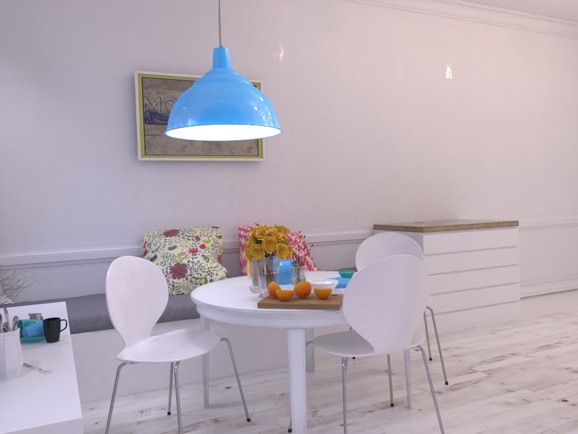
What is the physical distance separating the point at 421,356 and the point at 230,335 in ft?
4.25

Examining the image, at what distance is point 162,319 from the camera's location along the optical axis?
2.91m

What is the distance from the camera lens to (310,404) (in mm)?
2633

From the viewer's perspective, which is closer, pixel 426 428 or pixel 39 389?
pixel 39 389

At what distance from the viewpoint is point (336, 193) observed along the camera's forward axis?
430 centimetres

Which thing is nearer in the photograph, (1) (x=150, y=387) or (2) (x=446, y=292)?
(1) (x=150, y=387)

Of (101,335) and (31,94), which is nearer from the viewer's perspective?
(101,335)

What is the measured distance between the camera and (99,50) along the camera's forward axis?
3473 millimetres

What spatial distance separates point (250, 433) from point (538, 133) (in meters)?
4.58

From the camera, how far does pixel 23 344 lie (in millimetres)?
1687

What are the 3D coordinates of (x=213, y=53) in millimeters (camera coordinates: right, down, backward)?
(-361, -780, -2398)

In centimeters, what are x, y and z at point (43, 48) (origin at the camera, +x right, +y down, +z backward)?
(-163, -112, -332)

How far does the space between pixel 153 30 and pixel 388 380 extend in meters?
2.87

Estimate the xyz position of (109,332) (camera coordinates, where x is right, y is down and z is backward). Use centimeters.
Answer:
(-101, 65, -282)

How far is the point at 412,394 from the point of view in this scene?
8.96 ft

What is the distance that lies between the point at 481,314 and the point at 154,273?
2.83 m

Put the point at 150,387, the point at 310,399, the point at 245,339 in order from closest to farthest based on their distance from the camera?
the point at 310,399, the point at 150,387, the point at 245,339

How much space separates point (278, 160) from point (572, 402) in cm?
257

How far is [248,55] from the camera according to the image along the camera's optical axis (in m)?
3.94

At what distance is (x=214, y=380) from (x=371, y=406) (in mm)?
991

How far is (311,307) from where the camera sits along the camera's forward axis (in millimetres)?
2037

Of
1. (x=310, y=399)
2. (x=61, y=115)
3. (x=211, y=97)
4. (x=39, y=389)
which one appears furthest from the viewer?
(x=61, y=115)

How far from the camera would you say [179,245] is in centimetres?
337
